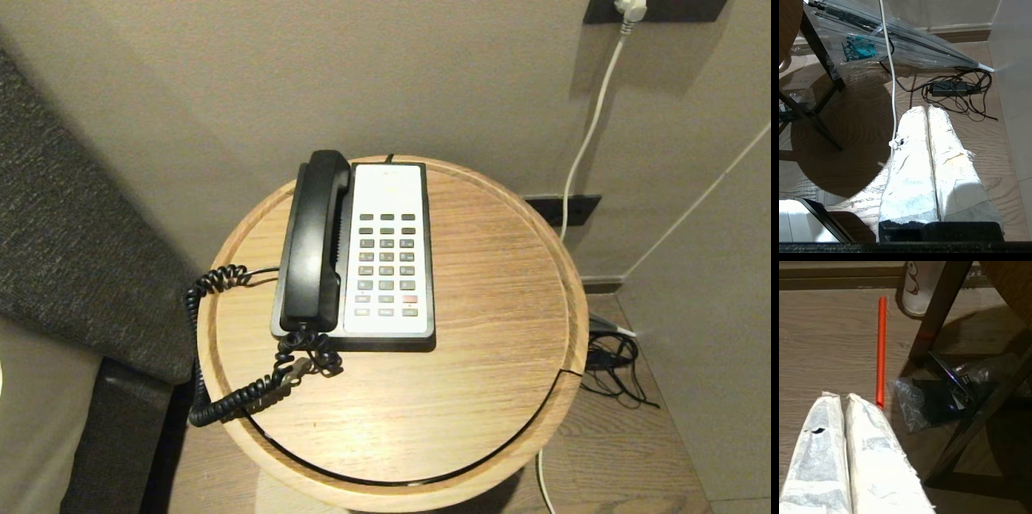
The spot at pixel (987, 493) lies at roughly 76.5 cm from the camera.
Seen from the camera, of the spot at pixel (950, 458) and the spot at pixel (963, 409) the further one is the spot at pixel (963, 409).
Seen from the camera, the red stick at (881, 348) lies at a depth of 84.9 cm.
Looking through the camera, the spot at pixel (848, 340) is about 84.6 cm away.
